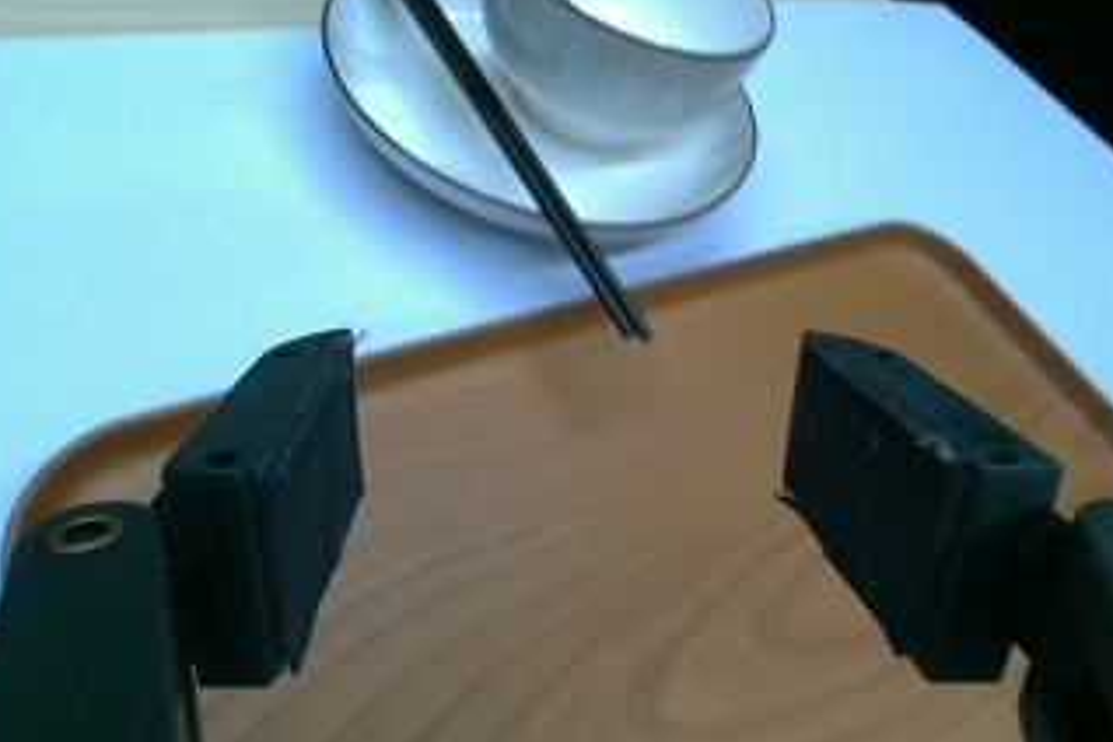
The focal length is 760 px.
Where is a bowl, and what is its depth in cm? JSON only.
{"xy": [628, 43], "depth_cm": 25.1}
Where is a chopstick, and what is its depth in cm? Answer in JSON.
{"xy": [509, 131], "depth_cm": 26.4}
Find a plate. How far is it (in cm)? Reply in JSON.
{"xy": [638, 187], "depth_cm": 31.3}
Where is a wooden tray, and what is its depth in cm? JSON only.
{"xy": [596, 642], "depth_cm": 20.6}
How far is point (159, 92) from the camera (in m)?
0.28
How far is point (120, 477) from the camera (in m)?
0.20
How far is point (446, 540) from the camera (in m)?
0.21
